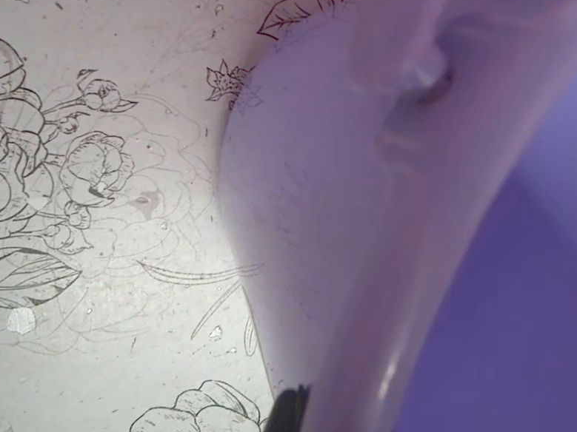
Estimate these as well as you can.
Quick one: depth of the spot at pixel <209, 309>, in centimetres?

It's roughly 26.7 centimetres from the lens.

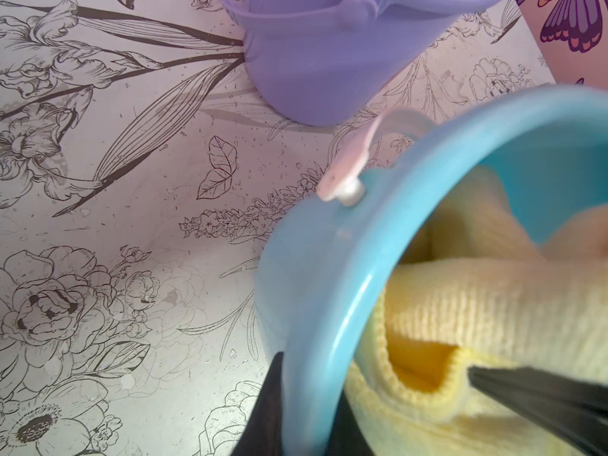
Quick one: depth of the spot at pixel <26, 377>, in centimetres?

It's roughly 20.4 centimetres from the lens.

